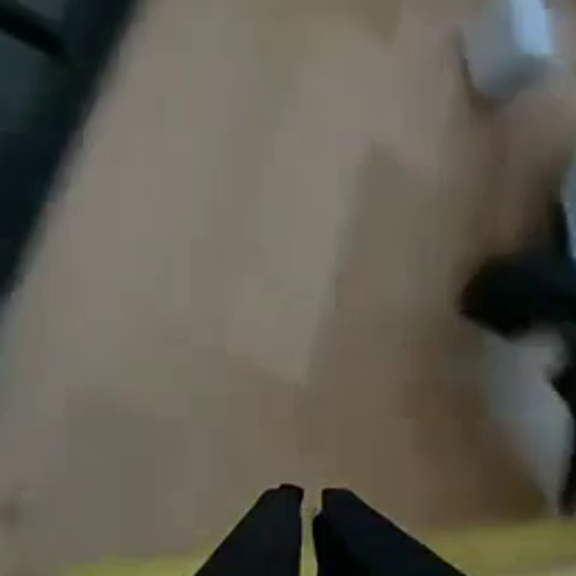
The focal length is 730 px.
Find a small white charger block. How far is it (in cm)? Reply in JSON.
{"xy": [509, 50], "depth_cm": 36.4}
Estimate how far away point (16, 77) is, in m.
0.276
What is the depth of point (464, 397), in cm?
33.5
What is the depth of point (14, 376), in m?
0.245
